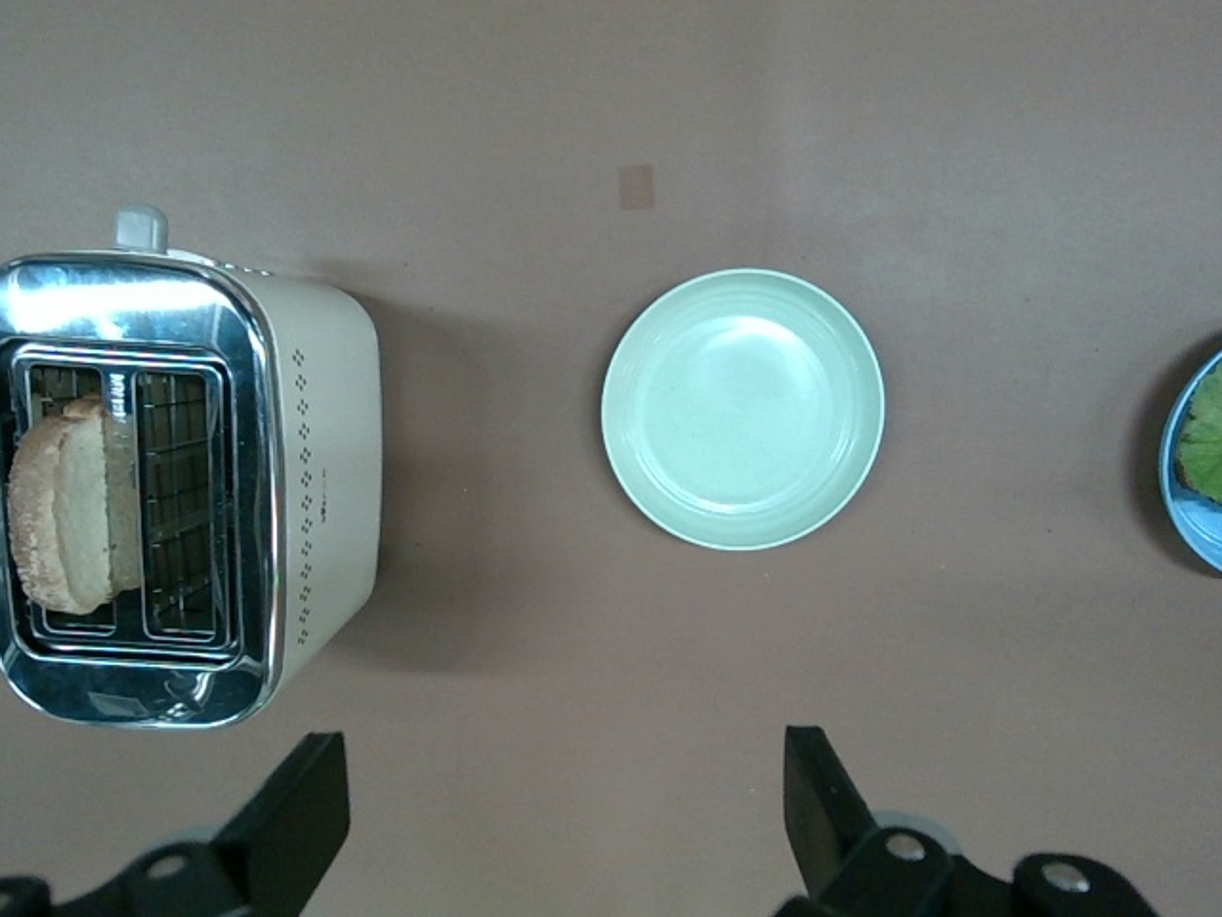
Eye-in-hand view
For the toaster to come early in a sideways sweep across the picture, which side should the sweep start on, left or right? left
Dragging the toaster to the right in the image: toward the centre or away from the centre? toward the centre
